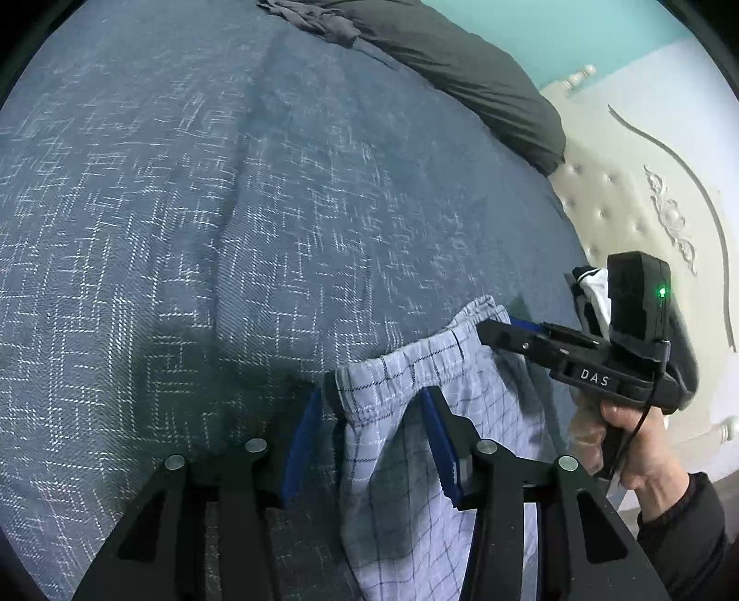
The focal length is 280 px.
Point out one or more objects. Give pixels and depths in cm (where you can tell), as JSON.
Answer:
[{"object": "cream tufted headboard", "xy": [614, 222]}, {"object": "dark grey duvet", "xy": [462, 69]}, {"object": "blue-grey woven bedspread", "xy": [231, 231], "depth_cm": 11.7}, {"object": "crumpled grey garment", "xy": [318, 18]}]

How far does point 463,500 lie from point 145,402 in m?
0.11

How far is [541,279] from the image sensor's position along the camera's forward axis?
36.3 cm

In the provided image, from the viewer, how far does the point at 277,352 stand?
4.51 inches

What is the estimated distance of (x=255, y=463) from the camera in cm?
7.0

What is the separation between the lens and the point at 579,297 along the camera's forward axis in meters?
0.49

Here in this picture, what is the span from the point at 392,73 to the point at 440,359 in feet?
1.46

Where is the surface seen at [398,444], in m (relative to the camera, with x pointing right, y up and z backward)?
(0.013, -0.060, -0.124)

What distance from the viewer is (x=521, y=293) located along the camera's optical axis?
0.950 ft

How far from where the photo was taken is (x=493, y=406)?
183mm

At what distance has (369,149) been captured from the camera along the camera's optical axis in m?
0.21

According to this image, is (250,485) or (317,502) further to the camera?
(317,502)

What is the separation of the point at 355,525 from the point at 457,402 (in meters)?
0.09

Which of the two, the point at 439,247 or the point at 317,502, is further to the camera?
the point at 439,247

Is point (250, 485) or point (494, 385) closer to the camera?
point (250, 485)

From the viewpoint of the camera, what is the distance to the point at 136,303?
0.08 metres

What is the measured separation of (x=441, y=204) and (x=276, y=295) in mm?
185

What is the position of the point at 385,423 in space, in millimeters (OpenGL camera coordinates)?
(7, -48, -121)
